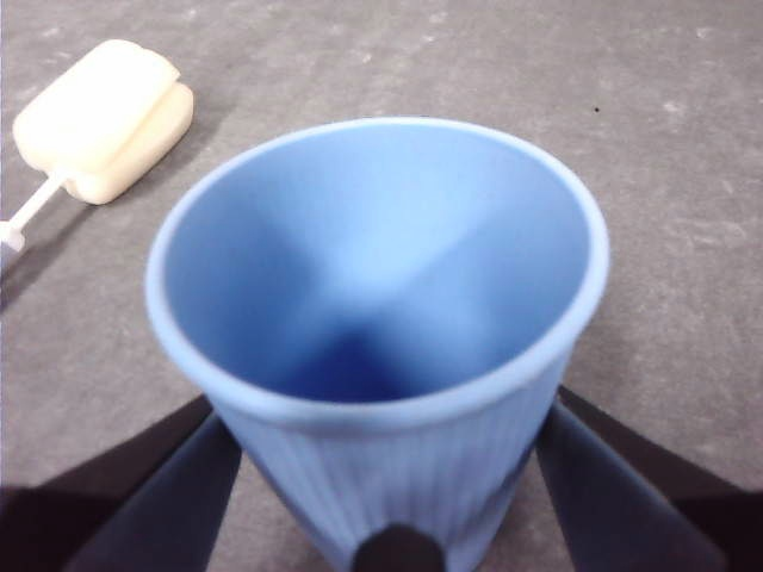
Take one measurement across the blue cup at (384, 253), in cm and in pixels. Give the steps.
True size ≈ 7.9 cm
Opposite edges: (278, 493), (443, 121)
Apparent size = √((443 - 278)² + (493 - 121)²) = 407 px
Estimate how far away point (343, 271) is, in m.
0.134
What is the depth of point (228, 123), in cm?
30.9
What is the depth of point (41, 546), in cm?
6.1
